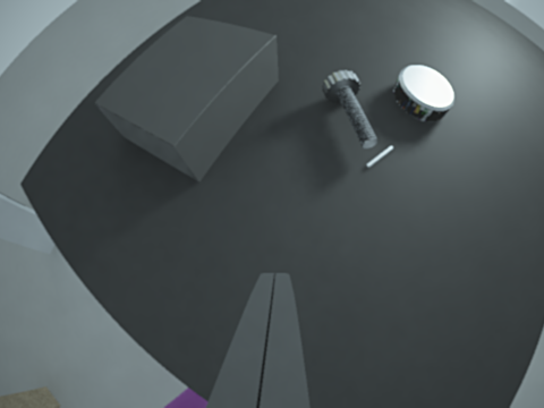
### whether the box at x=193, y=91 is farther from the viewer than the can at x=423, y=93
No

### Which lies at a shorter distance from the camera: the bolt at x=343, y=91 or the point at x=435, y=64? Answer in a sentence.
When the bolt at x=343, y=91 and the point at x=435, y=64 are compared by distance to the camera, the closer is the bolt at x=343, y=91.

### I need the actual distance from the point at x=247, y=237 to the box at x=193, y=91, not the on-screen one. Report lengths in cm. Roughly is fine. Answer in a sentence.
From the point at x=247, y=237 to the box at x=193, y=91 it is 16 centimetres.

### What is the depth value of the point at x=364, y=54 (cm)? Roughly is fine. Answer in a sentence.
Measured from the camera, the point at x=364, y=54 is 36 centimetres away.

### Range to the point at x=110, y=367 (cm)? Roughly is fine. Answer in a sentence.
Looking through the camera, the point at x=110, y=367 is about 96 centimetres away.

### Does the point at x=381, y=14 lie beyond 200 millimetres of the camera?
Yes

